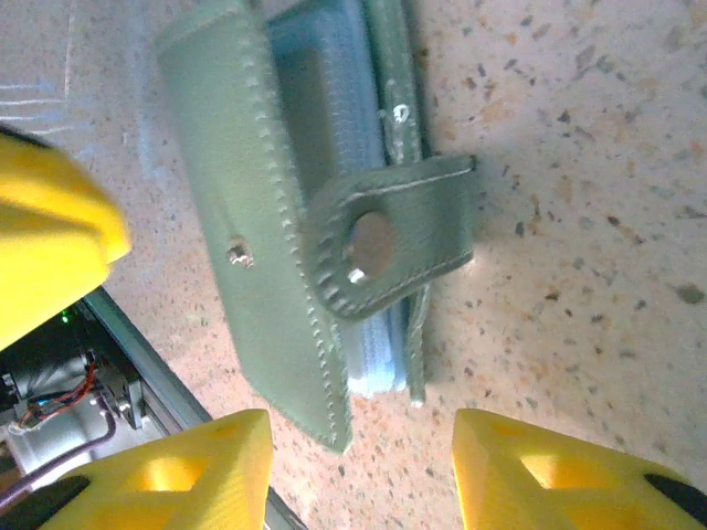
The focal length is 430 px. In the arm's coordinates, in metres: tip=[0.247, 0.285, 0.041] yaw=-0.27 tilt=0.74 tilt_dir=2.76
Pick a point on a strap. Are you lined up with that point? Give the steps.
Strap: at (411, 210)
Spot straight below the gripper: (419, 383)
Gap right in the image ~ 0.011 m
Gap up in the image ~ 0.051 m
Image right, in the arm's axes = (cos(yaw), sin(yaw)) = (cos(-0.27), sin(-0.27)) = (0.964, -0.267)
Image up, in the arm's axes = (-sin(yaw), cos(yaw)) = (0.267, 0.964)
Move = gap right * image right + gap up * image up = 0.011 * (0.964, -0.267) + 0.051 * (0.267, 0.964) = (0.024, 0.046) m
New position = tip + move = (0.247, 0.285) + (0.024, 0.046) = (0.271, 0.331) m
Distance to move = sqrt(0.024**2 + 0.046**2) = 0.052 m
Lined up (within 0.02 m)? 0.052 >= 0.02, so no
